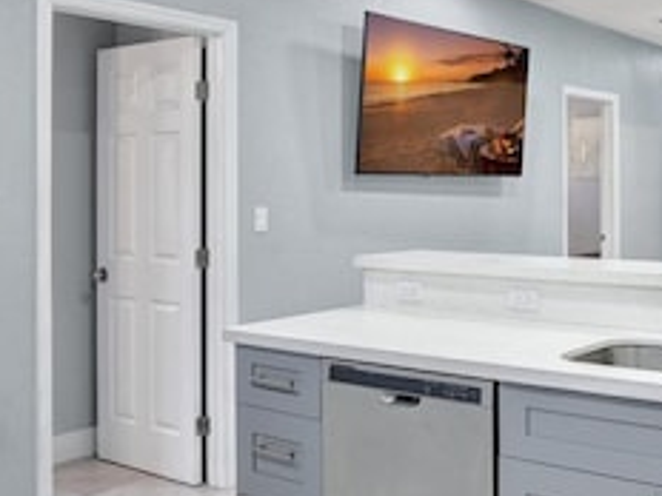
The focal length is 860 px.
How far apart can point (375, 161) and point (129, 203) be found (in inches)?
48.0

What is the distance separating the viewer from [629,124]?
705cm

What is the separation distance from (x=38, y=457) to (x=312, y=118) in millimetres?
1926

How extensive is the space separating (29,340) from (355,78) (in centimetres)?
204

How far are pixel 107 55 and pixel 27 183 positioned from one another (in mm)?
1287

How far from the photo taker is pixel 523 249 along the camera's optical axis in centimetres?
583

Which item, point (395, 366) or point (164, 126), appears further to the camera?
point (164, 126)

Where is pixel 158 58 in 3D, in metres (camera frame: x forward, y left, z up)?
(4.33, 0.77, 0.91)

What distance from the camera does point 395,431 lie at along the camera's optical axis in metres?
2.45

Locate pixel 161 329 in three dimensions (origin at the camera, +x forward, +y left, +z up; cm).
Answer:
(442, 75, -37)

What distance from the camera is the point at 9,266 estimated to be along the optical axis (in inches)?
139

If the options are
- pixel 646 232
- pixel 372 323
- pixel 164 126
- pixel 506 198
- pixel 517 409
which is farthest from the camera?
pixel 646 232

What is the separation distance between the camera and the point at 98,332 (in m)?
4.84

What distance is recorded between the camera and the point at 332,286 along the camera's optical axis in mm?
4586

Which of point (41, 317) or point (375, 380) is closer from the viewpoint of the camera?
point (375, 380)

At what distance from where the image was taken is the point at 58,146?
15.5 ft

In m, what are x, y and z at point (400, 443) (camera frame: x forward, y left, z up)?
(2.43, -0.21, -0.54)

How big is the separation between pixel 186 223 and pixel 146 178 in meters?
0.38

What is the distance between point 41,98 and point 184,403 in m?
1.56

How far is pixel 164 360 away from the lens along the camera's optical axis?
174 inches

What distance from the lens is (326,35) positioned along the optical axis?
451 cm

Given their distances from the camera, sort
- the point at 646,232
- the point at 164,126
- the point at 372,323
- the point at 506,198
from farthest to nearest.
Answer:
the point at 646,232 > the point at 506,198 > the point at 164,126 > the point at 372,323

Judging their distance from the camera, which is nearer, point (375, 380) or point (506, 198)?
point (375, 380)
